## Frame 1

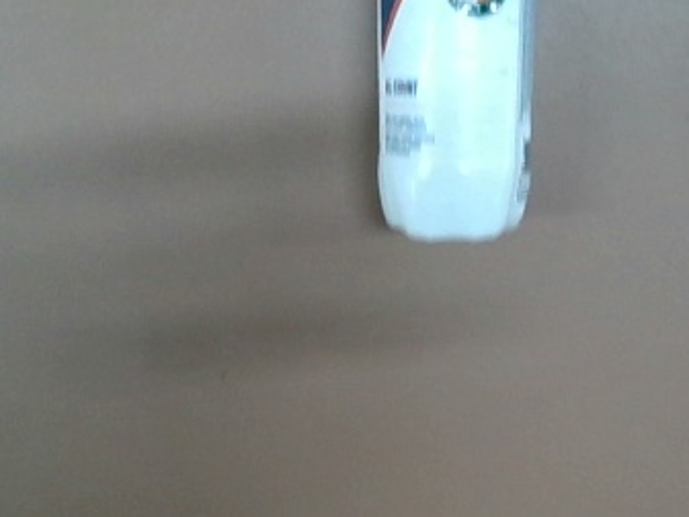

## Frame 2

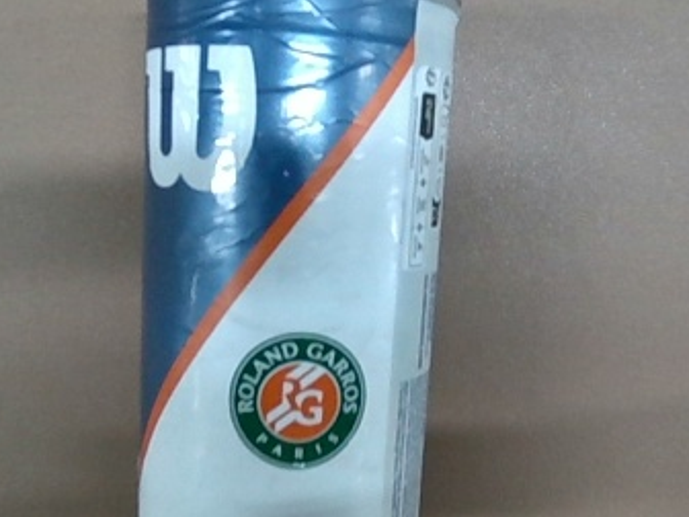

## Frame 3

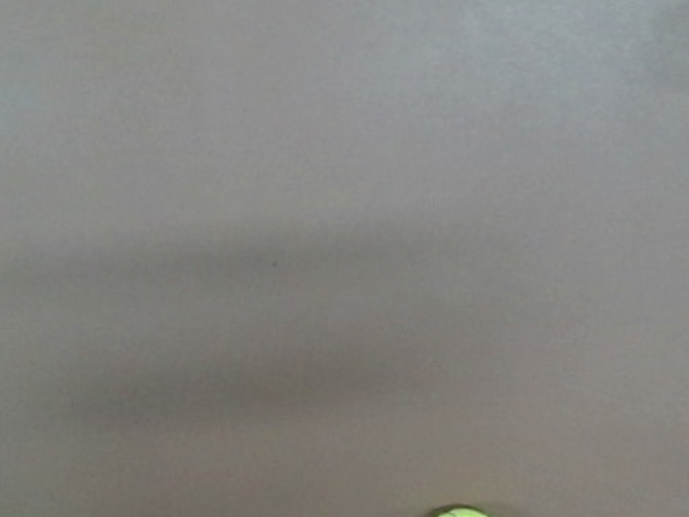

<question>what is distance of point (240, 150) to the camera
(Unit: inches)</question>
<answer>24.5 inches</answer>
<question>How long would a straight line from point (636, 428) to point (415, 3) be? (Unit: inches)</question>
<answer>14.8 inches</answer>
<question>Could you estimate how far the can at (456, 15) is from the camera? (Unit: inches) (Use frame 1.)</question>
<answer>13.5 inches</answer>
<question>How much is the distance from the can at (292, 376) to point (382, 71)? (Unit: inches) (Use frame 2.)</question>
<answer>2.7 inches</answer>
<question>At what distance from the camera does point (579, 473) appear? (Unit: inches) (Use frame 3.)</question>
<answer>25.2 inches</answer>
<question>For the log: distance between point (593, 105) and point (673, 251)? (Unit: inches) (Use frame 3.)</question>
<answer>5.1 inches</answer>
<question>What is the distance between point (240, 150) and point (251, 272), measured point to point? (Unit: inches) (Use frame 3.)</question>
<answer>3.7 inches</answer>
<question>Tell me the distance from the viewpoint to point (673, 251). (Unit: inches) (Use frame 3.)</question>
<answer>23.6 inches</answer>
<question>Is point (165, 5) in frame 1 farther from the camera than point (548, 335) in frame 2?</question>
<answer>yes</answer>
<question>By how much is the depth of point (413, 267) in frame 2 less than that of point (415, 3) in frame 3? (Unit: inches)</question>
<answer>15.9 inches</answer>
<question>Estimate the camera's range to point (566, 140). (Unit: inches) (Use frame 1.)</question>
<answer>16.7 inches</answer>
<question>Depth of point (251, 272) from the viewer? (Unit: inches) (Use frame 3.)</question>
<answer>25.1 inches</answer>
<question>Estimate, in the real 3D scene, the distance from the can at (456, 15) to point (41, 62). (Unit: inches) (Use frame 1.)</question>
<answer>8.9 inches</answer>
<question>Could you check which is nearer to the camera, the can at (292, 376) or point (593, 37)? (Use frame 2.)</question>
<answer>the can at (292, 376)</answer>
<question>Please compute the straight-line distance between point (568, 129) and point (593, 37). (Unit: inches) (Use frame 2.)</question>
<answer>1.1 inches</answer>
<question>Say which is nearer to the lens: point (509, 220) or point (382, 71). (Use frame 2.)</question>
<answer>point (382, 71)</answer>
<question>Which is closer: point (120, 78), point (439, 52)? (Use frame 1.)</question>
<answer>point (439, 52)</answer>
